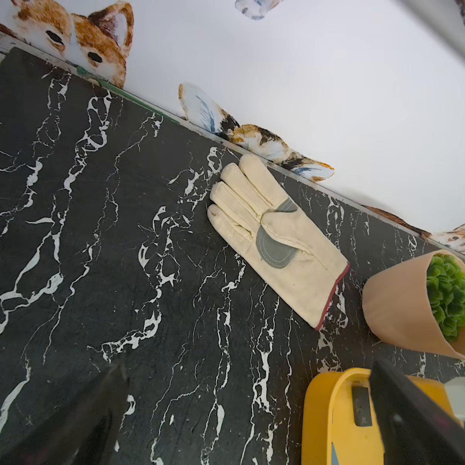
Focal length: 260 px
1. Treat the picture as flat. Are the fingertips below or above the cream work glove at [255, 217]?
below
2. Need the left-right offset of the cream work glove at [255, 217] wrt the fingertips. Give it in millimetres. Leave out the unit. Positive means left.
-6
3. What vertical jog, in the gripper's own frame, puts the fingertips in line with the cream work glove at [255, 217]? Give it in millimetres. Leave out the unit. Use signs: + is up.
-72
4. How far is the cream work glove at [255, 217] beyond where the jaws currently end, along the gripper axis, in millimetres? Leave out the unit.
285
